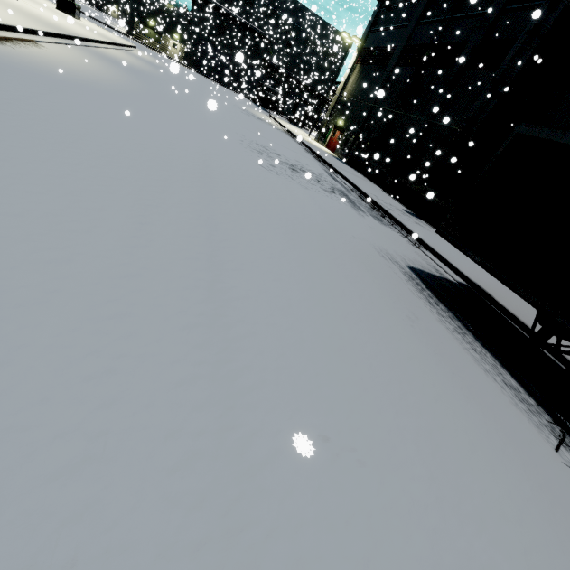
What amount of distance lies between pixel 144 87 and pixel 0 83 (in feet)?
29.9

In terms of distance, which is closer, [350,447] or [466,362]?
[350,447]

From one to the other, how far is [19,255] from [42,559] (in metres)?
2.47

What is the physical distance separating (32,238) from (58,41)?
16208mm

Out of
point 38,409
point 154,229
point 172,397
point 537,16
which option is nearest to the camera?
point 38,409

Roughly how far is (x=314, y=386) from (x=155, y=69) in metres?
28.5

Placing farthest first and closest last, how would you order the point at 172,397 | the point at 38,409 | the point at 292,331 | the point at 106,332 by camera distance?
1. the point at 292,331
2. the point at 106,332
3. the point at 172,397
4. the point at 38,409

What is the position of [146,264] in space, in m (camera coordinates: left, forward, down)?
(1.63, 3.42, -0.25)

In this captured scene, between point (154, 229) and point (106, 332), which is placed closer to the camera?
point (106, 332)

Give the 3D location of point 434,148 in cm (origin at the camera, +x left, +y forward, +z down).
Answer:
(-927, 1791, -848)

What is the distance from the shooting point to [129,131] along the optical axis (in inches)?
283

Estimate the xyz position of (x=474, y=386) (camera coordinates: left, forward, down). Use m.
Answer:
(-2.93, 4.46, 1.56)

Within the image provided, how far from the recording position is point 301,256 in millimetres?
5559

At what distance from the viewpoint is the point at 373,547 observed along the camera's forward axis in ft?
6.69

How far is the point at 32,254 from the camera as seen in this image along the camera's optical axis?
278 cm

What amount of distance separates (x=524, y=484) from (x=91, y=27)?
37.2 meters

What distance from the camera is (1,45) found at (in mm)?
8435

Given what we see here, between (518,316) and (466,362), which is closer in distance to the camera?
(466,362)

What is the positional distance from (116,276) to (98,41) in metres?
24.6

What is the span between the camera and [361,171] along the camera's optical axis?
79.6 feet

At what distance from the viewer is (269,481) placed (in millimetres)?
2091

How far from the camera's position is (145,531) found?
1.61m

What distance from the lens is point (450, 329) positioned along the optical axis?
5919 mm
